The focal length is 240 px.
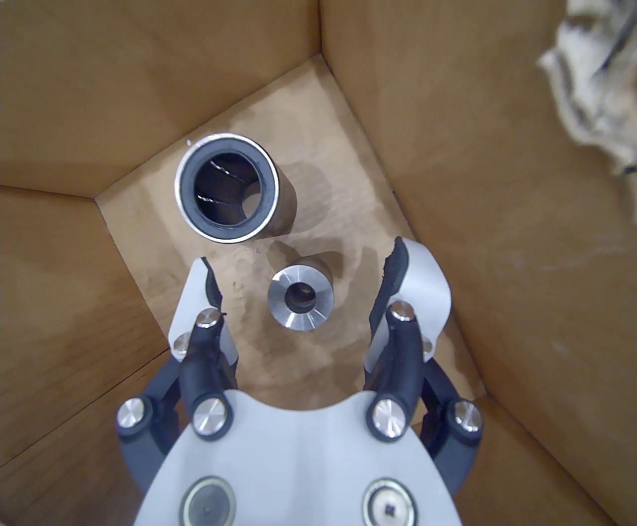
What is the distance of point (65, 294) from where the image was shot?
14.1cm

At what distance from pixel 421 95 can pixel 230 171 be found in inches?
3.90

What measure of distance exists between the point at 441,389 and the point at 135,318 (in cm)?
20.6

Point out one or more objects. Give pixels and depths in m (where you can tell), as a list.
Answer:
- small bushing [300,299]
- box [473,150]: 0.076 m
- large sleeve [226,187]: 0.145 m

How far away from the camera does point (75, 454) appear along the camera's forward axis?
106 mm

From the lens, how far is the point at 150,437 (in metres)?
0.064

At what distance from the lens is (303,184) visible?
0.577ft

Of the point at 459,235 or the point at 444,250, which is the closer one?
the point at 459,235

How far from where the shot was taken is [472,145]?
7.5 cm

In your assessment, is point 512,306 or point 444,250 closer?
point 512,306

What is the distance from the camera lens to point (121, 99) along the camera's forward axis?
125mm

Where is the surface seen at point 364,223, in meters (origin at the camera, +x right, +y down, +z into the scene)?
(0.041, -0.021, 0.174)

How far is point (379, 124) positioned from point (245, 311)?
6.36 inches

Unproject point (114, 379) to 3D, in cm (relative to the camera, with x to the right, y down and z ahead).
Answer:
(-12.3, 8.1, 14.4)

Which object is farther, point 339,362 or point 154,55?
point 339,362

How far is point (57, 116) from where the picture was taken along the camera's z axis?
0.369 feet

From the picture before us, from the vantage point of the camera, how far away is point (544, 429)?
108 mm
